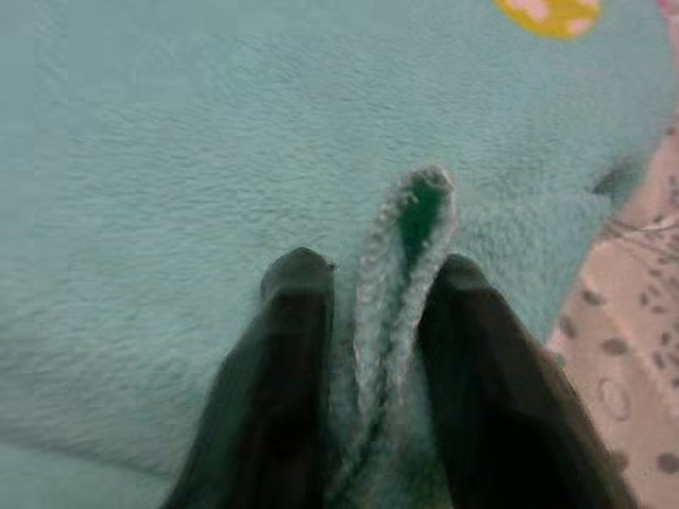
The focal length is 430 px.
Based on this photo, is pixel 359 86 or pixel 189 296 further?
pixel 359 86

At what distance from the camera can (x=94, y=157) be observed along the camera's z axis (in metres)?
0.101

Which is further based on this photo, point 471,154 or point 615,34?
point 615,34

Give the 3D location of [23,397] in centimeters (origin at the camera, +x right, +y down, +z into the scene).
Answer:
(-6.0, 2.8, 8.3)

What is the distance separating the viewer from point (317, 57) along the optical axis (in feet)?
0.405

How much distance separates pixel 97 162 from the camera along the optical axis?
0.101 meters

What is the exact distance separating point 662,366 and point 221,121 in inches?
5.31

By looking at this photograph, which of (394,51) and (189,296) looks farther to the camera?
(394,51)

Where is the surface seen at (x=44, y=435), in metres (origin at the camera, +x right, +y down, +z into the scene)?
(-0.056, 0.035, 0.083)

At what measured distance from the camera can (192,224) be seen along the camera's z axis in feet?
0.338

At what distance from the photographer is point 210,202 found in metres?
0.106

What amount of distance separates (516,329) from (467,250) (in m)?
0.038

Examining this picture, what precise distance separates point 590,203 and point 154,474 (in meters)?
0.126

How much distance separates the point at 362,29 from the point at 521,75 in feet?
0.182

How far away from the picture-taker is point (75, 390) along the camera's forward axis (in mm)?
85

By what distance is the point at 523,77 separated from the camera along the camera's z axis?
142mm

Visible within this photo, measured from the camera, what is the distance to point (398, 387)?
79mm

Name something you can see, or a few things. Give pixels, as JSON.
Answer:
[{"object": "blanket", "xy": [408, 243]}]
